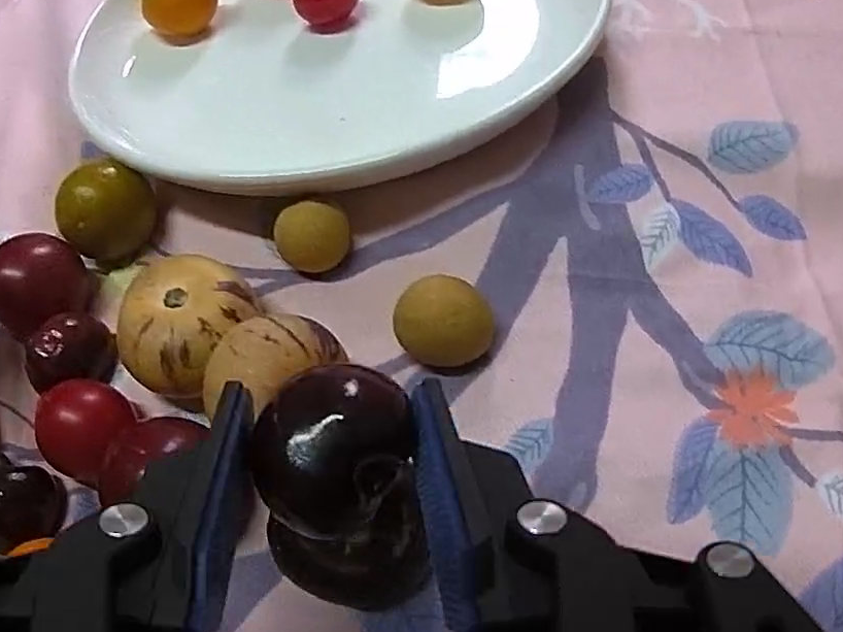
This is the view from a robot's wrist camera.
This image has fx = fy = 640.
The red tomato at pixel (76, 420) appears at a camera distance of 6.7 in.
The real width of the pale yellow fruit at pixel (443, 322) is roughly 1.1 in.
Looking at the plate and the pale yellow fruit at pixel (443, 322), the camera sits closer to the pale yellow fruit.
